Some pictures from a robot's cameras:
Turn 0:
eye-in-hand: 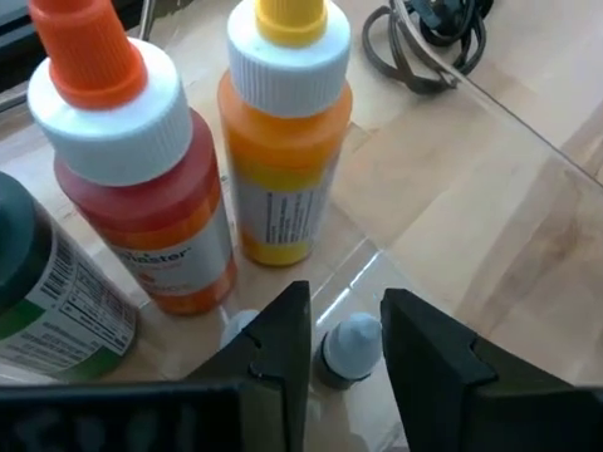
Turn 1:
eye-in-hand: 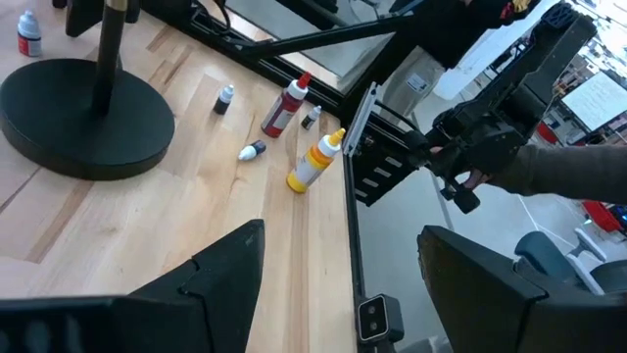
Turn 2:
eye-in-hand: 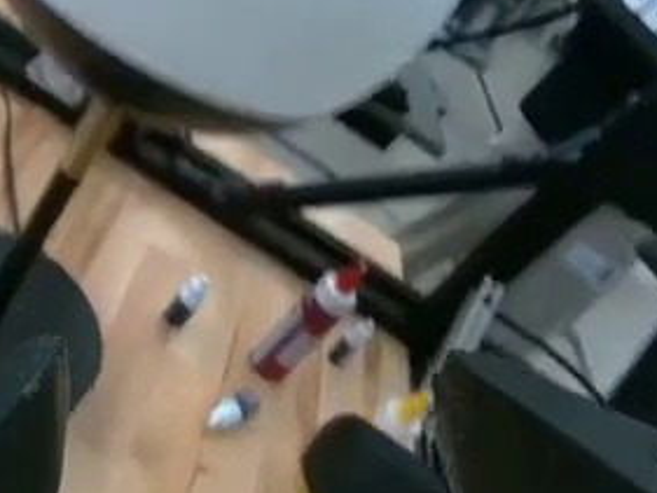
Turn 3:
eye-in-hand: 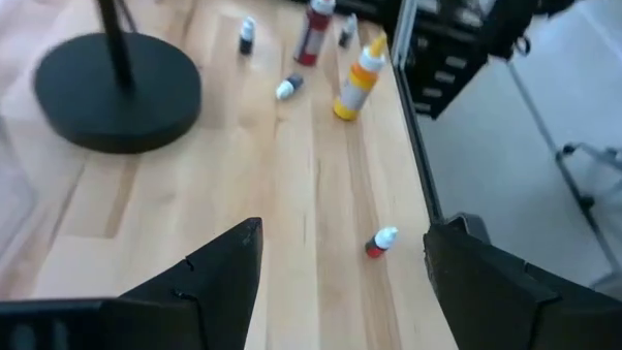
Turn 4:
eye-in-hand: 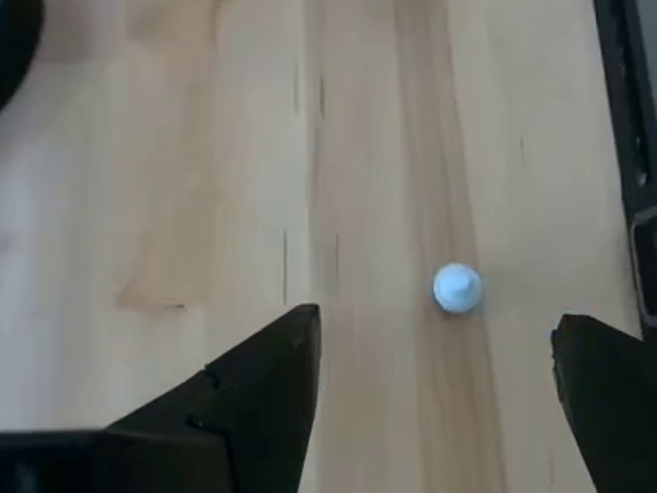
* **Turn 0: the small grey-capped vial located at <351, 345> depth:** 12 cm
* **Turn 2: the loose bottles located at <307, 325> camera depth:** 56 cm
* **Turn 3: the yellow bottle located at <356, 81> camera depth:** 39 cm
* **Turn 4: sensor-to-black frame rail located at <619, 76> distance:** 22 cm
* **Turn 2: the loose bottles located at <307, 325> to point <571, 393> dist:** 47 cm
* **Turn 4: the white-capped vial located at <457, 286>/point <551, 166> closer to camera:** the white-capped vial located at <457, 286>
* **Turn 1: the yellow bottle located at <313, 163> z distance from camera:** 43 cm
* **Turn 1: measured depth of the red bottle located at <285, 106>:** 47 cm
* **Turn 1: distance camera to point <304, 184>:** 46 cm
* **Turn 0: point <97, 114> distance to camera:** 7 cm
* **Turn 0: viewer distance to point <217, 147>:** 19 cm
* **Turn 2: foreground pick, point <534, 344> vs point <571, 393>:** point <571, 393>
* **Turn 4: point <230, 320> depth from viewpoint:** 23 cm
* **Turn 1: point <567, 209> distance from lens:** 481 cm
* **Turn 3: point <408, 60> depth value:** 66 cm
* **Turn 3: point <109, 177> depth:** 31 cm
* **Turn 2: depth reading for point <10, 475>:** 7 cm
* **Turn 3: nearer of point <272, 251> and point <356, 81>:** point <272, 251>
